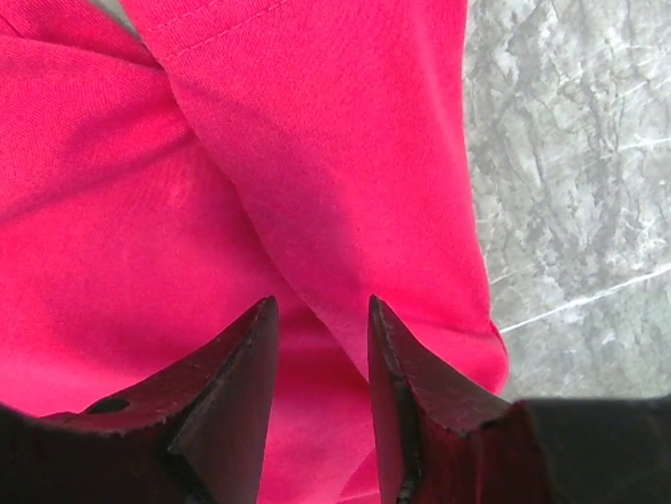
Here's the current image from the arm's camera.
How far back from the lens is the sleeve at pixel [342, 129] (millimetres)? 138
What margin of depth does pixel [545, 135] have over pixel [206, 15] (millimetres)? 75
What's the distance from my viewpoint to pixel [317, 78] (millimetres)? 128
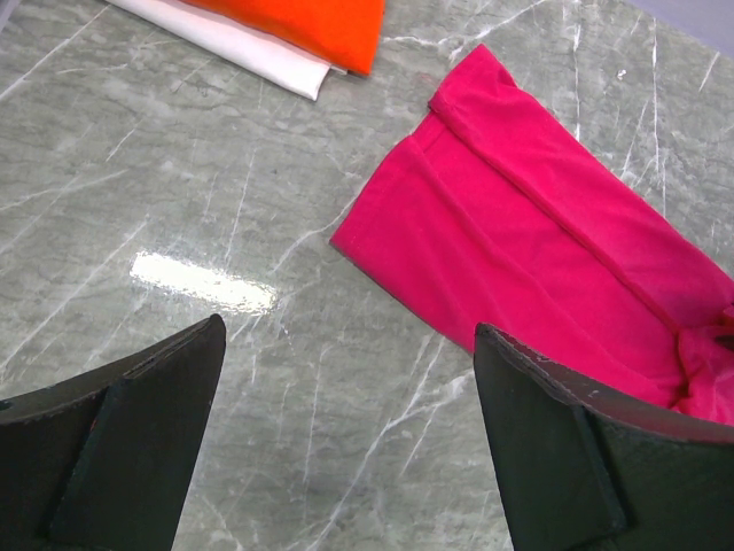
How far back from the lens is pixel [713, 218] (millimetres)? 465
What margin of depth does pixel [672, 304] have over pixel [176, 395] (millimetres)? 305
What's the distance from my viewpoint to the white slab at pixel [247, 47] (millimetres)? 338
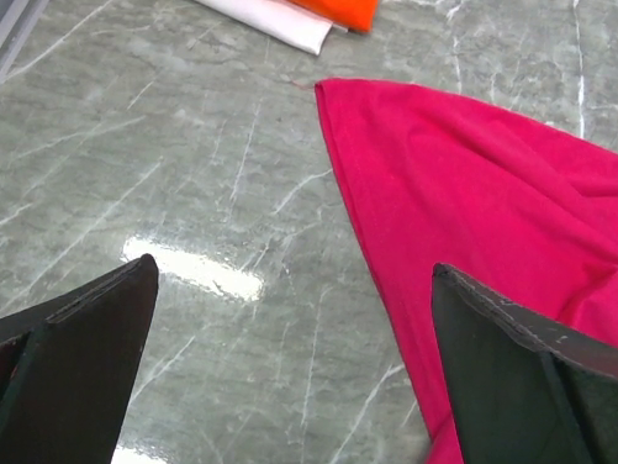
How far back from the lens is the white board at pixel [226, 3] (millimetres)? 389
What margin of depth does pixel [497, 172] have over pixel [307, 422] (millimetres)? 63
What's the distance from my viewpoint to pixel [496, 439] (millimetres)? 98
